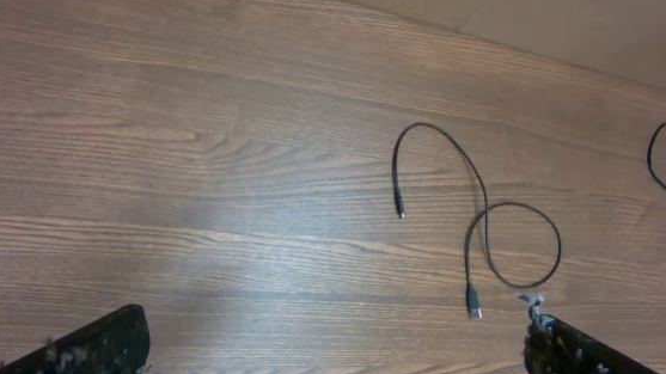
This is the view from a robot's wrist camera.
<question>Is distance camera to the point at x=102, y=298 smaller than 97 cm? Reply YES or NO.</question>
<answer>YES.</answer>
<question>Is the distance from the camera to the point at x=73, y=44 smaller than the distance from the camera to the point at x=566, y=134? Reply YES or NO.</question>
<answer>YES.</answer>
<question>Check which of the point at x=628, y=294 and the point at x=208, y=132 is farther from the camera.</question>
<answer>point at x=628, y=294</answer>
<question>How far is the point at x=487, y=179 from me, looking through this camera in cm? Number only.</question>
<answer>62.8</answer>
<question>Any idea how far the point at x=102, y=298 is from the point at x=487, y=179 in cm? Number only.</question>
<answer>56.1</answer>
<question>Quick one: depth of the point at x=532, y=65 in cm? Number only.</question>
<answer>71.9</answer>
